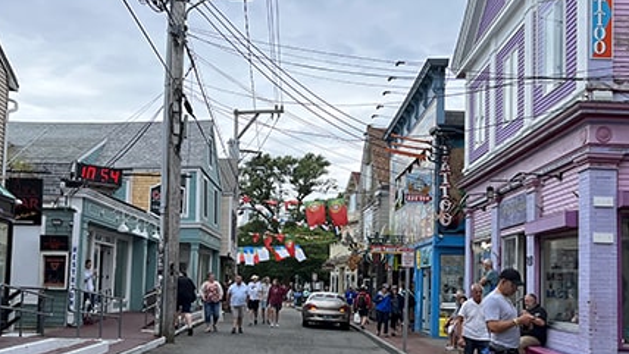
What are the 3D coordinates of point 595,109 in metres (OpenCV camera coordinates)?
(4.02, -0.97, 13.25)

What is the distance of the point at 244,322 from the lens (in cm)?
3235

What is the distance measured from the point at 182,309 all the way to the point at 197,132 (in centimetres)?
1940

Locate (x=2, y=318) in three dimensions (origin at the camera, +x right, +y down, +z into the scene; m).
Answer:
(-5.28, 2.38, 15.74)

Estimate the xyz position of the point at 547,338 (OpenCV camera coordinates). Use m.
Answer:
(3.92, 2.72, 15.70)

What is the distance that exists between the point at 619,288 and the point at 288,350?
8003 millimetres

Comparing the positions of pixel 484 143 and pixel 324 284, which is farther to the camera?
pixel 324 284

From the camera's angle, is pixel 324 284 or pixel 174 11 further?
pixel 324 284

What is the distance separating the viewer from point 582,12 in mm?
13787

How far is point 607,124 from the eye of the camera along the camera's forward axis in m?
13.4

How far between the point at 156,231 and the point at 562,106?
22.0 metres

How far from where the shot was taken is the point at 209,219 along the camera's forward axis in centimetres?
4306

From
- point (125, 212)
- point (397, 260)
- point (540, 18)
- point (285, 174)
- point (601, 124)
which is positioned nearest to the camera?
point (601, 124)

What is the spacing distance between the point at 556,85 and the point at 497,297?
6.82 m

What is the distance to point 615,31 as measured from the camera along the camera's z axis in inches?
539

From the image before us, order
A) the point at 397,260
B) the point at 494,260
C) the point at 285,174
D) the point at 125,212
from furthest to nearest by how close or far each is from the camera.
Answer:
the point at 285,174, the point at 397,260, the point at 125,212, the point at 494,260

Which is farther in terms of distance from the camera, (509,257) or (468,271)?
(468,271)

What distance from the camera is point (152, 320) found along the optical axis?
84.1 ft

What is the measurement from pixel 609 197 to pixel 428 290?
16203mm

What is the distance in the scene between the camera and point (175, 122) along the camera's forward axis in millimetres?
19899

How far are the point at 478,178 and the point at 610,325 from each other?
8368mm

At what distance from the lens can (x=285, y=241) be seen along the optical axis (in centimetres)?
5220

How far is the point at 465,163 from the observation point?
2386cm
